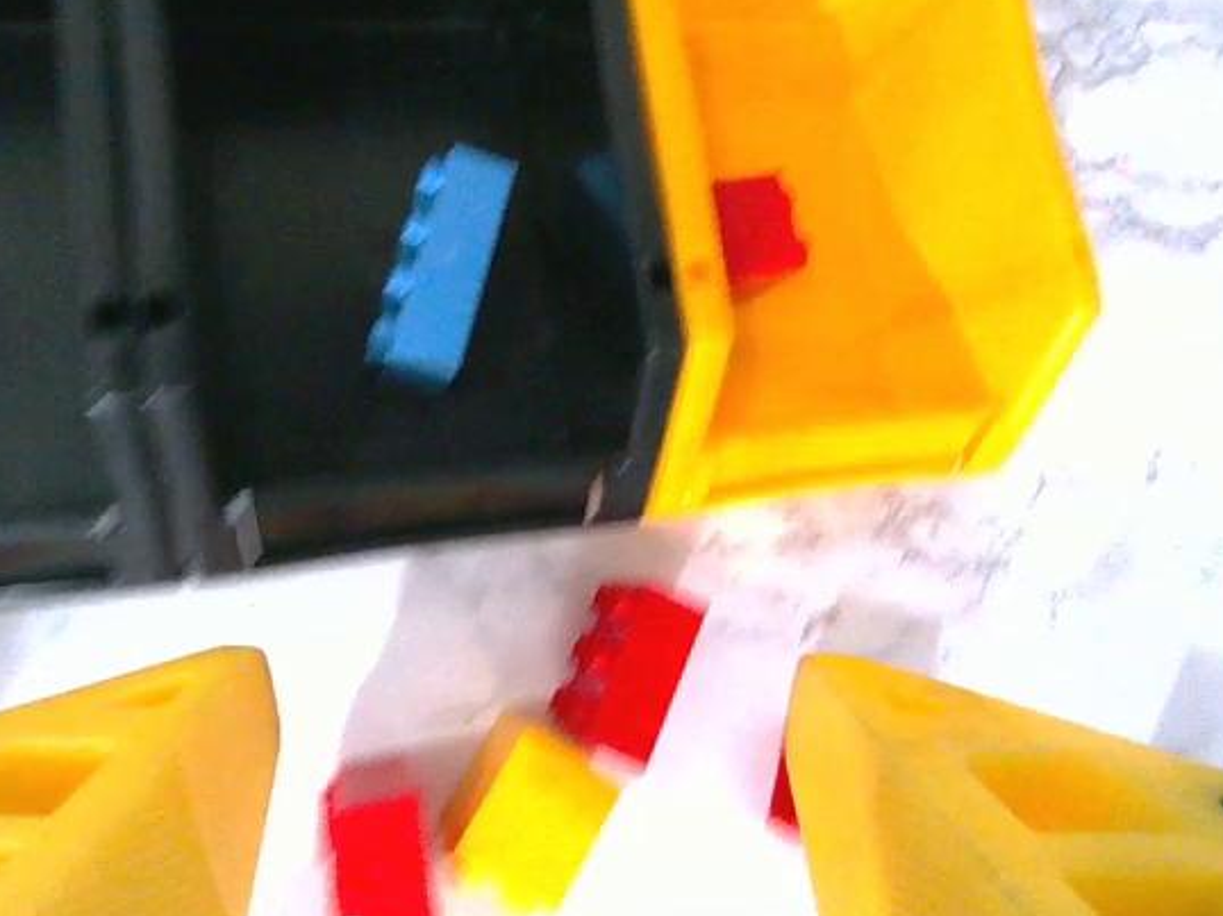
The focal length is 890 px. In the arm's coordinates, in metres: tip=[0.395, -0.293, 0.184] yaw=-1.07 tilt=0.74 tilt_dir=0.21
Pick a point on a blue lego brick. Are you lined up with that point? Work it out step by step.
Blue lego brick: pixel (419, 339)
Going straight down, the gripper lands at: (384, 624)
Error right in the image ≈ 0.003 m
Error up in the image ≈ 0.076 m
Image right, in the arm's axes = (cos(yaw), sin(yaw)) = (cos(-1.07), sin(-1.07)) = (0.480, -0.877)
Image up, in the arm's axes = (-sin(yaw), cos(yaw)) = (0.877, 0.480)
Move = error right × image right + error up × image up = 0.003 × (0.480, -0.877) + 0.076 × (0.877, 0.480) = (0.068, 0.034) m
Target = tip + move = (0.395, -0.293) + (0.068, 0.034) = (0.463, -0.259) m
Length of the move = √(0.068² + 0.034²) = 0.076 m
Lined up (within 0.02 m)? 0.076 ≥ 0.02, so no
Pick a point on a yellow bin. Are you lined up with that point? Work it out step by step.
Yellow bin: pixel (833, 28)
Going straight down, the gripper lands at: (384, 624)
Error right in the image ≈ 0.147 m
Error up in the image ≈ 0.207 m
Image right, in the arm's axes = (cos(yaw), sin(yaw)) = (cos(-1.07), sin(-1.07)) = (0.480, -0.877)
Image up, in the arm's axes = (-sin(yaw), cos(yaw)) = (0.877, 0.480)
Move = error right × image right + error up × image up = 0.147 × (0.480, -0.877) + 0.207 × (0.877, 0.480) = (0.252, -0.030) m
Target = tip + move = (0.395, -0.293) + (0.252, -0.030) = (0.647, -0.323) m
Length of the move = √(0.252² + (-0.030)²) = 0.254 m
Lined up (within 0.02 m)? 0.254 ≥ 0.02, so no
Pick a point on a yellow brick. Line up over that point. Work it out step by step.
Yellow brick: pixel (523, 817)
Going straight down, the gripper lands at: (384, 624)
Error right in the image ≈ 0.034 m
Error up in the image ≈ -0.047 m
Image right, in the arm's axes = (cos(yaw), sin(yaw)) = (cos(-1.07), sin(-1.07)) = (0.480, -0.877)
Image up, in the arm's axes = (-sin(yaw), cos(yaw)) = (0.877, 0.480)
Move = error right × image right + error up × image up = 0.034 × (0.480, -0.877) + (-0.047) × (0.877, 0.480) = (-0.025, -0.052) m
Target = tip + move = (0.395, -0.293) + (-0.025, -0.052) = (0.370, -0.345) m
Length of the move = √((-0.025)² + (-0.052)²) = 0.058 m
Already lined up (within 0.02 m)? 0.058 ≥ 0.02, so no
